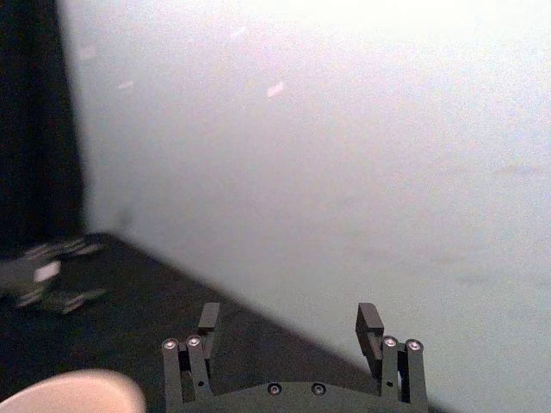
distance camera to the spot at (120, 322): 522 millimetres
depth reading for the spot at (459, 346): 381 millimetres
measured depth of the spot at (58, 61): 869 millimetres
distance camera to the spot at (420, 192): 382 millimetres
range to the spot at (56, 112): 884 millimetres
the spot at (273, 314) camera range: 564 millimetres
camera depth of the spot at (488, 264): 349 millimetres
